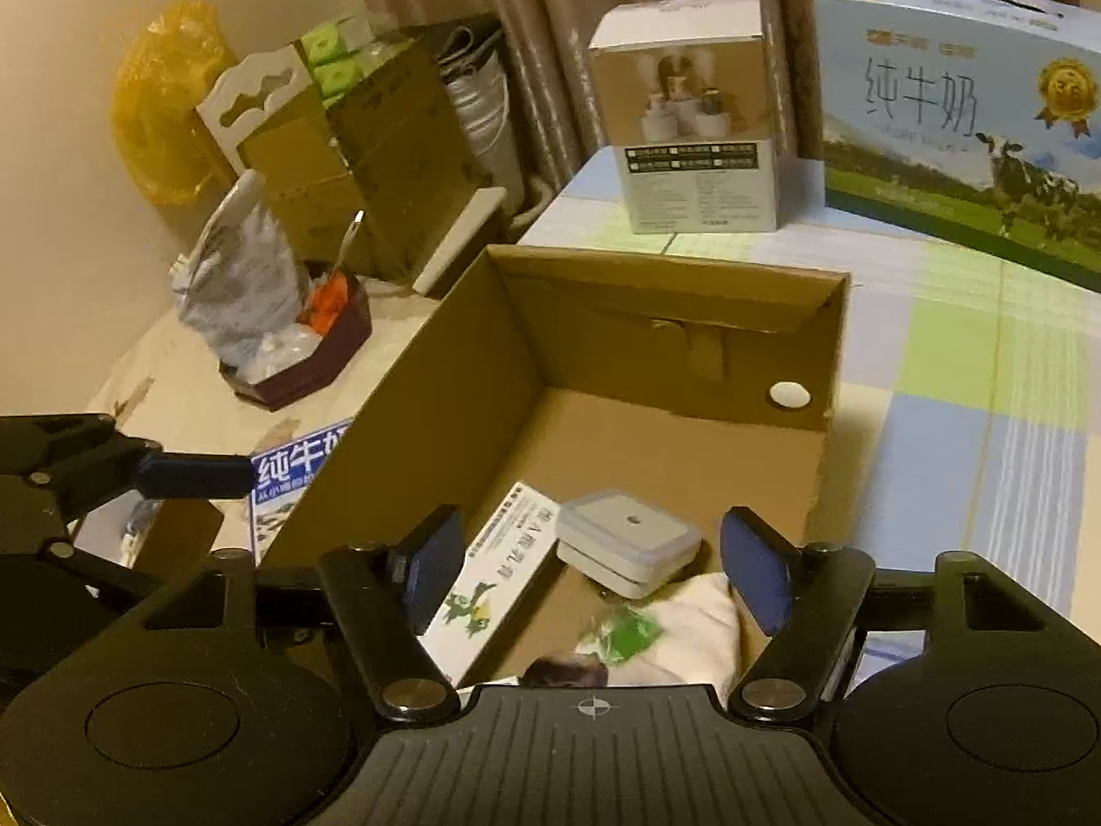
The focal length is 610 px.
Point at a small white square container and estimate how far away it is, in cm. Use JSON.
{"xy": [624, 542], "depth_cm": 28.8}
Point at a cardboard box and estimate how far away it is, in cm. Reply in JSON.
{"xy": [987, 118], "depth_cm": 35.2}
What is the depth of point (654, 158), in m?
0.48
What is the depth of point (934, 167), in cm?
41.3
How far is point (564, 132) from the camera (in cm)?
156.6
